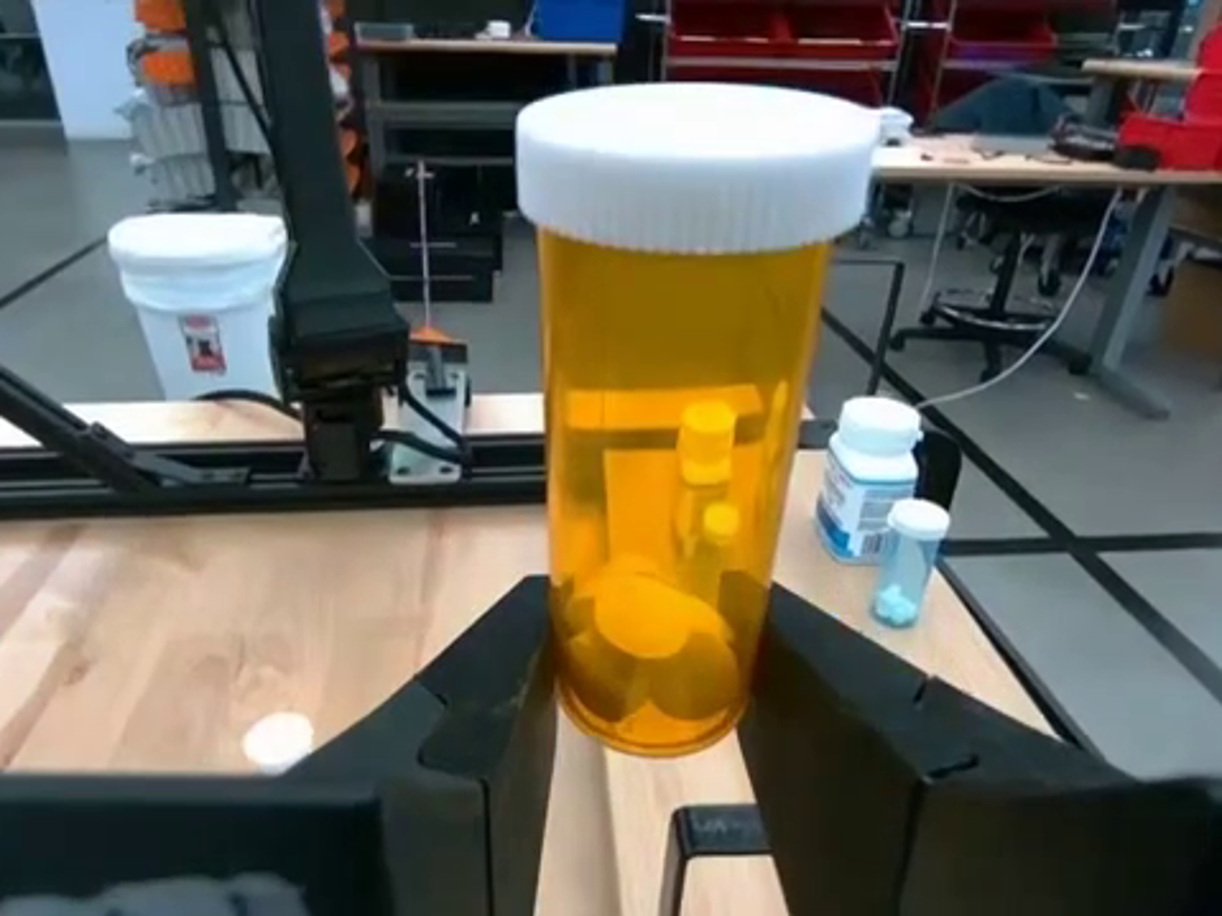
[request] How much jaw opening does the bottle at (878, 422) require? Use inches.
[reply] 1.8 in.
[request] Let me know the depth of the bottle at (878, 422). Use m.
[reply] 0.428 m.
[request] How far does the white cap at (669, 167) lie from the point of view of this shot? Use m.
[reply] 0.061 m.
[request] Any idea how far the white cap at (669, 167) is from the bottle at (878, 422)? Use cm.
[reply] 40.0 cm.
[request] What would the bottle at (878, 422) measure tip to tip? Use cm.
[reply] 9.1 cm.
